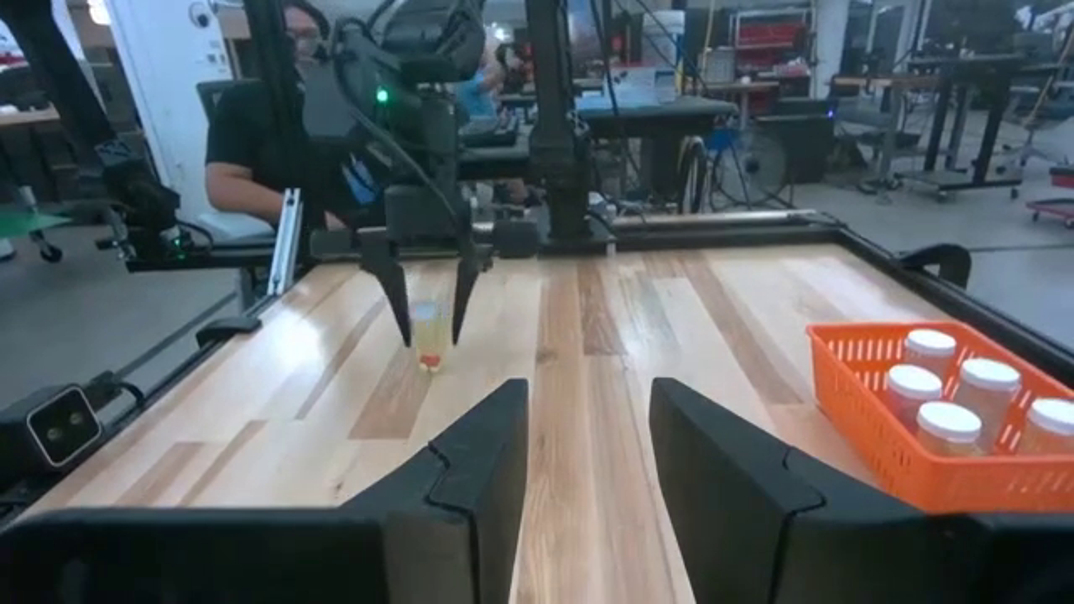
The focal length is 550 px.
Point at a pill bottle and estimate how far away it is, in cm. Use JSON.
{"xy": [948, 425], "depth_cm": 27.9}
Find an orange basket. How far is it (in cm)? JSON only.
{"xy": [997, 484], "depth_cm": 26.8}
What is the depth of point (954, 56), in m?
3.314
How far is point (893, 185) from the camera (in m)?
3.751
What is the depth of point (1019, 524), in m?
0.034
